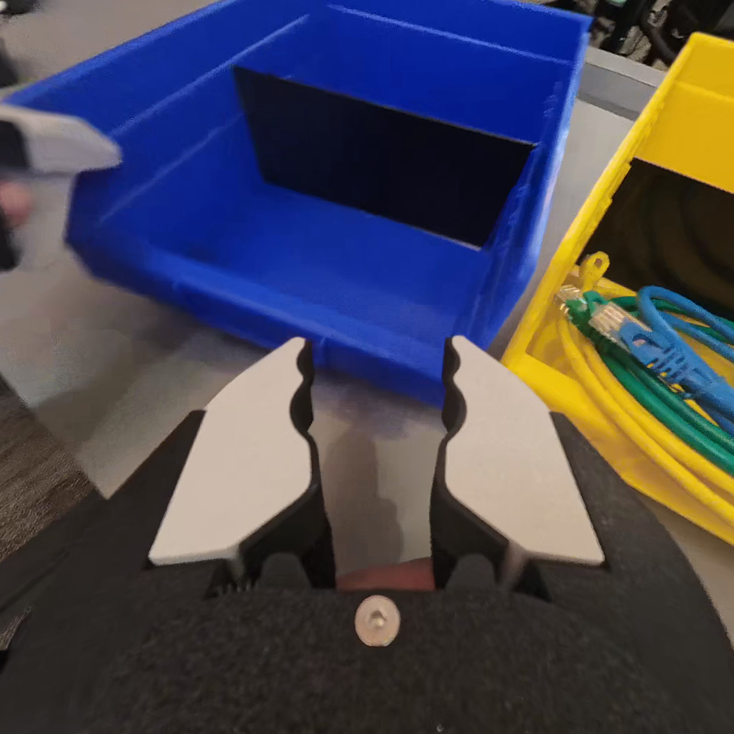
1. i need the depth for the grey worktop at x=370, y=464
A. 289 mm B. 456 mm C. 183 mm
C. 183 mm
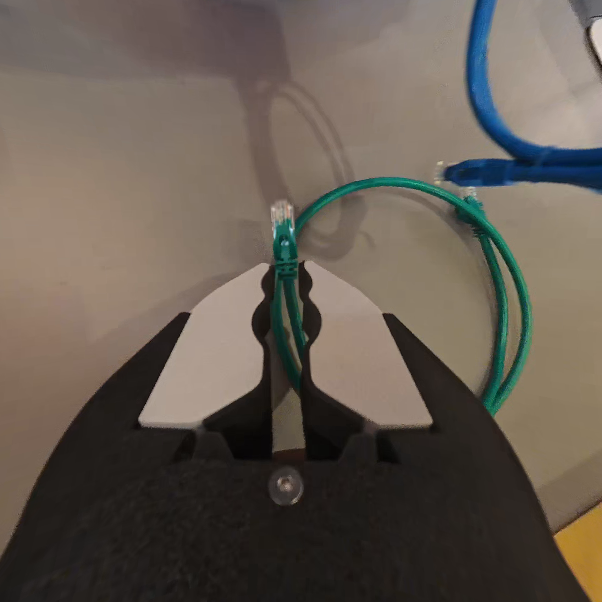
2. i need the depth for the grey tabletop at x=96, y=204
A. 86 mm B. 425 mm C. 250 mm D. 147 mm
D. 147 mm
